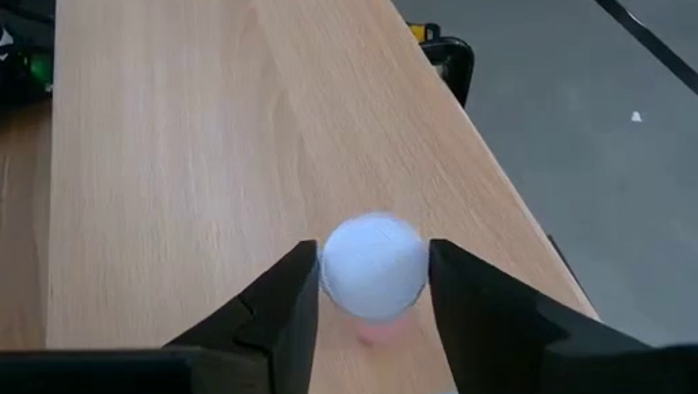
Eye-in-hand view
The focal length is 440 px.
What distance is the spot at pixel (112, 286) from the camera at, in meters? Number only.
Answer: 0.170
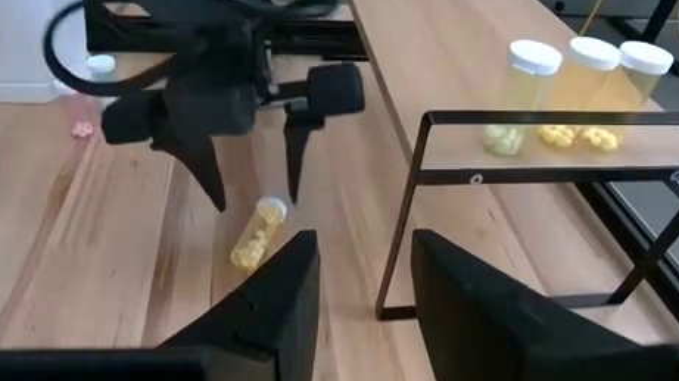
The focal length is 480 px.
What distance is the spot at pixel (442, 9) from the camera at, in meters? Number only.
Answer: 0.431
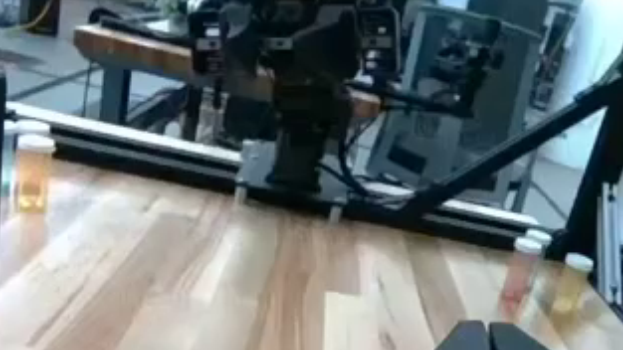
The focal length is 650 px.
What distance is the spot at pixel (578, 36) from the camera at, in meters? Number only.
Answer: 4.167
